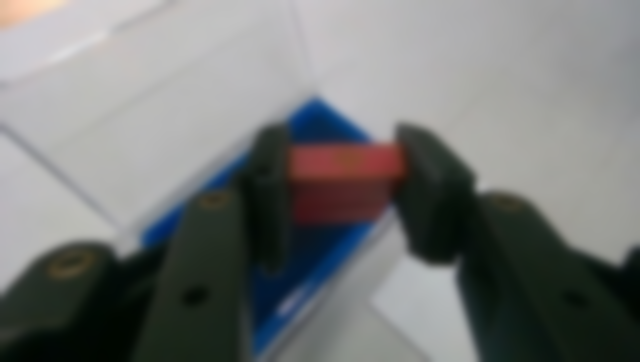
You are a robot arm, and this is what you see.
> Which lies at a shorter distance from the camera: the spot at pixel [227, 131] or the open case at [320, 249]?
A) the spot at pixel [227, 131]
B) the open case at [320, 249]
B)
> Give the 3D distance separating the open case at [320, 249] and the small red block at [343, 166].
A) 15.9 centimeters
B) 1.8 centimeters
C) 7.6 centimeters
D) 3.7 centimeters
C)
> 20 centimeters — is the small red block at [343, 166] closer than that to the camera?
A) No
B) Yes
B)
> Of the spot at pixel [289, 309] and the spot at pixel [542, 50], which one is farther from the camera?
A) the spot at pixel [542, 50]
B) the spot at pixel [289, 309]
A)
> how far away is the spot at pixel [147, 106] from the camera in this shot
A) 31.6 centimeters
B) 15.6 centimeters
B)
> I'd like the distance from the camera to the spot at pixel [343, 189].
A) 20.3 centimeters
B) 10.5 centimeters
B)
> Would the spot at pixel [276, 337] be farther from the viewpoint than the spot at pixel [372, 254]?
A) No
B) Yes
A)
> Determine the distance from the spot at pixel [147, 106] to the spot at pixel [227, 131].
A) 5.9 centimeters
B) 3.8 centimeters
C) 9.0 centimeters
A)
